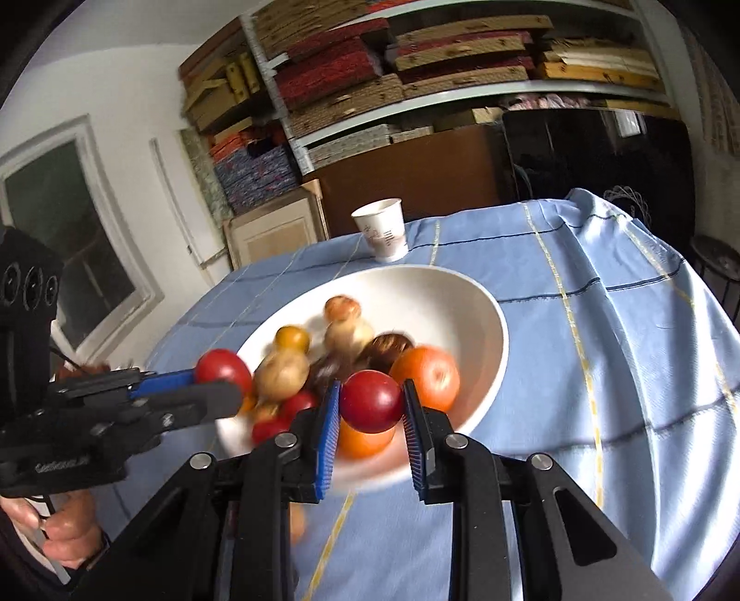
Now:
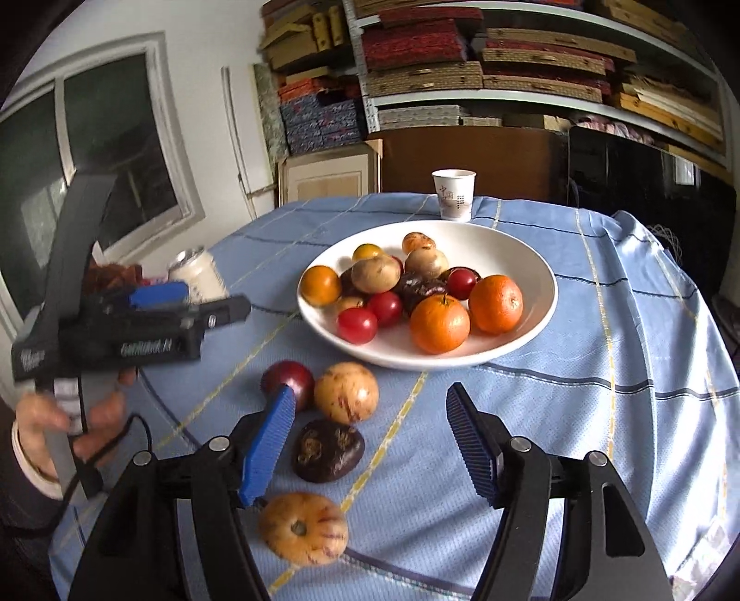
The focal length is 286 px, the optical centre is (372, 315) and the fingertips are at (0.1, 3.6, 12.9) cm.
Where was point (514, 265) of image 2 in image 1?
[455, 305]
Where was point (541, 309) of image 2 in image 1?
[493, 360]
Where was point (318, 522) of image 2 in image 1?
out of view
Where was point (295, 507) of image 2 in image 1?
out of view
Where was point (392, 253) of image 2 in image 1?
[312, 330]
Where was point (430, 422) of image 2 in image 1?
[366, 539]
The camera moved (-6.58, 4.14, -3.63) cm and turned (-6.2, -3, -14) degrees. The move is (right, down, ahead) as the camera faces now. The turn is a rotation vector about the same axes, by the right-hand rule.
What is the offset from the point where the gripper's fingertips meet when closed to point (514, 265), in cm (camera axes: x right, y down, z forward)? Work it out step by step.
In image 1: (455, 305)
Lens distortion: too large to triangulate
Depth by eye: about 28.8 cm
Right of the camera: about 15.9 cm
Down from the camera: about -5.6 cm
From the fingertips = (right, down, depth) - fingertips = (15.9, -5.6, 28.8) - (0.1, 3.6, 12.9) = (15.8, -9.2, 15.9) cm
Between the fingers? no
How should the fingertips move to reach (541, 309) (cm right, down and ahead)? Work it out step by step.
In image 1: (493, 360)
Lens distortion: too large to triangulate
Depth by eye: about 20.7 cm
Right of the camera: about 14.1 cm
Down from the camera: about -0.5 cm
From the fingertips = (right, down, depth) - fingertips = (14.1, -0.5, 20.7) - (0.1, 3.6, 12.9) = (14.0, -4.1, 7.8) cm
Between the fingers? no
